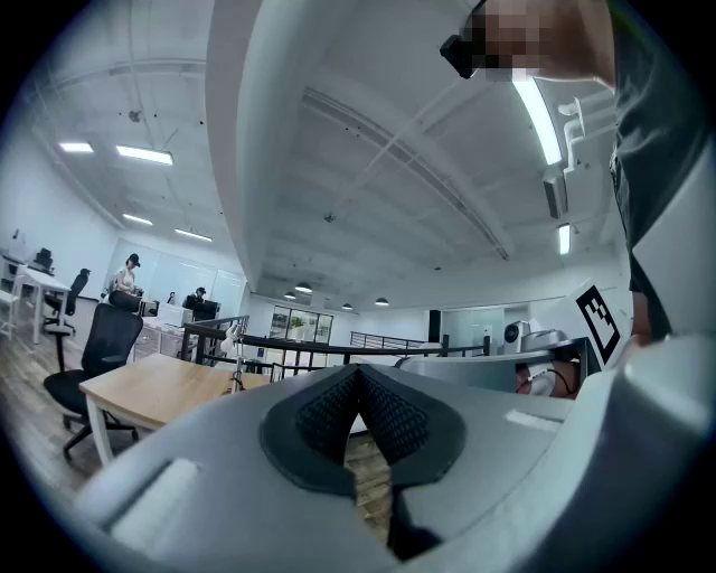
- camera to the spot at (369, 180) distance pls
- 2629 millimetres
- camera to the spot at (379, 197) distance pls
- 2986 millimetres
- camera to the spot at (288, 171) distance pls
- 2531 millimetres
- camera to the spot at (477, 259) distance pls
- 4585 millimetres
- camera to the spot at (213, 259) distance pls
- 4432 millimetres
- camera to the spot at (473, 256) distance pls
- 4508 millimetres
